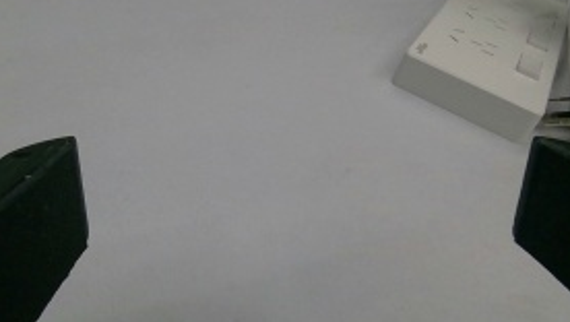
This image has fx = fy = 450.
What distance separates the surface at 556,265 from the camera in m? 0.087
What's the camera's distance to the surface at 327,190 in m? 0.220
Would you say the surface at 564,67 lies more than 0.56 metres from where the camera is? nope
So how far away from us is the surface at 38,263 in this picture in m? 0.074
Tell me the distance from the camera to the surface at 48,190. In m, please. 0.075
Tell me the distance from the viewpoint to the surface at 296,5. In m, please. 0.341
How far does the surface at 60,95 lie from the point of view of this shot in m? 0.228
